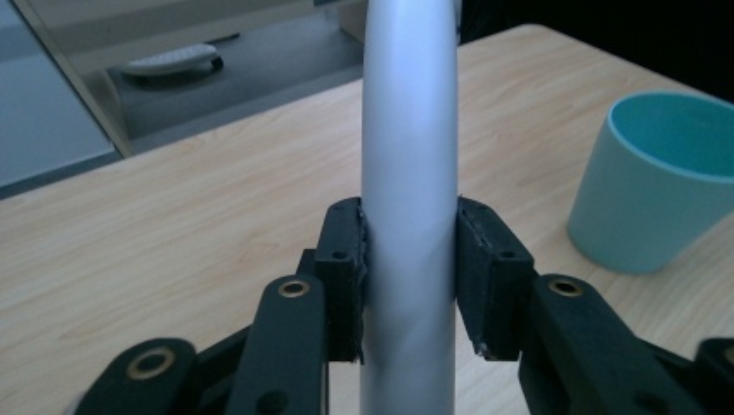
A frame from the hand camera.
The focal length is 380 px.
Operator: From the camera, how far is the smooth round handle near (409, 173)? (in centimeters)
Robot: 8
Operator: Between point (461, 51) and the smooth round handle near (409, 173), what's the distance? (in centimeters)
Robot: 48
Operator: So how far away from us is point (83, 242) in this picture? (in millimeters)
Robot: 312
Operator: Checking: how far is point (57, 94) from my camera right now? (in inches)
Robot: 42
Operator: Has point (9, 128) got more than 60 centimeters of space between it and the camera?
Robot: yep
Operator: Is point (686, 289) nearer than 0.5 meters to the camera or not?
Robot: yep
